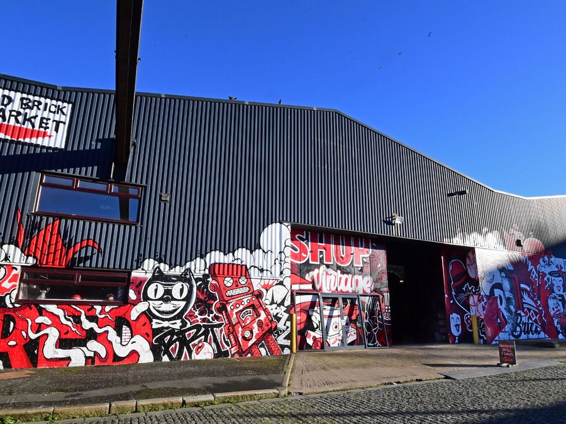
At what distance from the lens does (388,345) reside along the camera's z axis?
15.1 m

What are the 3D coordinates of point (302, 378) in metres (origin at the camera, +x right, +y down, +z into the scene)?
(0.43, 3.59, 8.63)

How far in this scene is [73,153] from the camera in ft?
40.6

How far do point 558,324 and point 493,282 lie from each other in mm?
5554

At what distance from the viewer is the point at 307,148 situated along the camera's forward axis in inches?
605

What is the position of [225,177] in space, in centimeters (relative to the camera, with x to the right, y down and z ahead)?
(-193, -118, 1383)

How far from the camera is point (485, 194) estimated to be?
19.2 meters

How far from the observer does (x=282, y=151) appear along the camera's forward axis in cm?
1491

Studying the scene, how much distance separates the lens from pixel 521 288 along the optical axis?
18801 mm

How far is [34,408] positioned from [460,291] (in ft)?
53.6

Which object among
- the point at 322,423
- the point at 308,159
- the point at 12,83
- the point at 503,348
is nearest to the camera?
the point at 322,423

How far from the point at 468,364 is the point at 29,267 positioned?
39.7ft

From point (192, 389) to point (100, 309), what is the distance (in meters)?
5.23

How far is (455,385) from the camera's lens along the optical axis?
762cm

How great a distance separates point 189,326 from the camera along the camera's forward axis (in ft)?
39.8

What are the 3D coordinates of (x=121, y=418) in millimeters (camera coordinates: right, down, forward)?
(-2285, 2939, 5876)

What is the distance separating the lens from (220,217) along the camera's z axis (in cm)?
1332

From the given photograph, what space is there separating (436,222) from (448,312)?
398 centimetres

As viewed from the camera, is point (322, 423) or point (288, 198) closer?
point (322, 423)

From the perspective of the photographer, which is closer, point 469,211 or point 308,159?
point 308,159

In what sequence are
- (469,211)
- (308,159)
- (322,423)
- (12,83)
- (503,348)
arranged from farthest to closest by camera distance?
(469,211), (308,159), (12,83), (503,348), (322,423)

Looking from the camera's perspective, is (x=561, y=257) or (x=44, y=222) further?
(x=561, y=257)

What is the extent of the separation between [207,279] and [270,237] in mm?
2568
